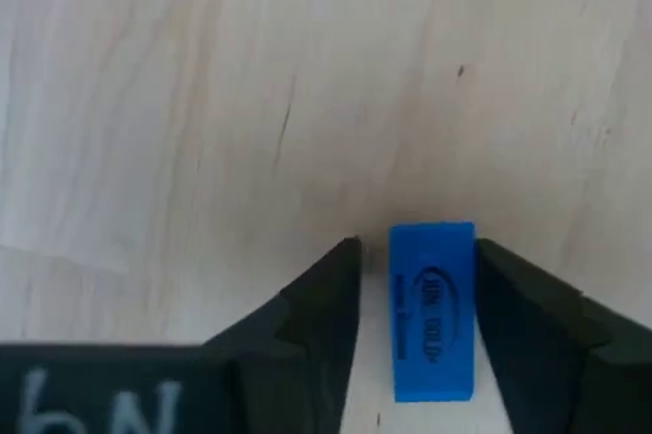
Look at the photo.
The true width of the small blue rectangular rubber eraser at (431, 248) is 1.7 cm.
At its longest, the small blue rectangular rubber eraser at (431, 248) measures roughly 3.8 cm.
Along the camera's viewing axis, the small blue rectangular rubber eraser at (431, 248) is 8.8 cm out.
